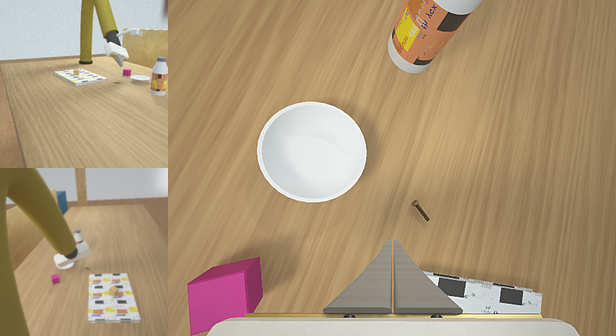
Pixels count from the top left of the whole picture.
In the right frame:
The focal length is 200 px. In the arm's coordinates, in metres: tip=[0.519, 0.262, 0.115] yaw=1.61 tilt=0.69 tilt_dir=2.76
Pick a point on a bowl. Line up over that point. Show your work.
Bowl: pixel (312, 152)
Spot straight below the gripper: (371, 228)
Gap right in the image ~ -0.054 m
Gap up in the image ~ 0.069 m
Image right, in the arm's axes = (cos(yaw), sin(yaw)) = (cos(1.61), sin(1.61)) = (-0.039, 0.999)
Image up, in the arm's axes = (-sin(yaw), cos(yaw)) = (-0.999, -0.039)
Move = gap right * image right + gap up * image up = -0.054 * (-0.039, 0.999) + 0.069 * (-0.999, -0.039) = (-0.067, -0.057) m
Goal = tip + move = (0.519, 0.262) + (-0.067, -0.057) = (0.452, 0.205) m
Length of the move = sqrt((-0.067)**2 + (-0.057)**2) = 0.088 m
Lined up before moving (within 0.02 m)? 0.088 >= 0.02, so no
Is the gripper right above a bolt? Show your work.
Bolt: pixel (420, 209)
Spot straight below the gripper: (371, 228)
Gap right in the image ~ 0.050 m
Gap up in the image ~ 0.016 m
Image right, in the arm's axes = (cos(yaw), sin(yaw)) = (cos(1.61), sin(1.61)) = (-0.039, 0.999)
Image up, in the arm's axes = (-sin(yaw), cos(yaw)) = (-0.999, -0.039)
Move = gap right * image right + gap up * image up = 0.050 * (-0.039, 0.999) + 0.016 * (-0.999, -0.039) = (-0.018, 0.049) m
Goal = tip + move = (0.519, 0.262) + (-0.018, 0.049) = (0.501, 0.311) m
Length of the move = sqrt((-0.018)**2 + 0.049**2) = 0.052 m
Lined up (within 0.02 m)? 0.052 >= 0.02, so no
